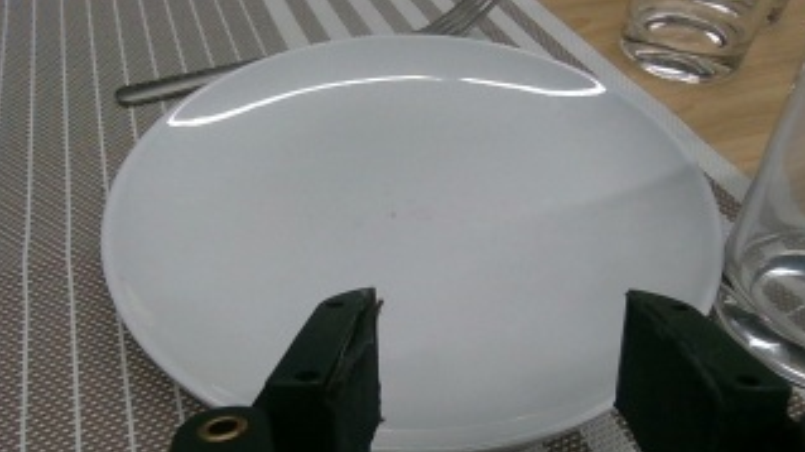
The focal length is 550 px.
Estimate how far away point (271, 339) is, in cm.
15.7
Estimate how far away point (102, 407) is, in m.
0.15
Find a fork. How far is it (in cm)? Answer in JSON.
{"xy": [455, 21], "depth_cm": 30.0}
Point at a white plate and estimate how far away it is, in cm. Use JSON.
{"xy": [430, 167], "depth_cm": 21.3}
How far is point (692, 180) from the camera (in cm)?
19.5
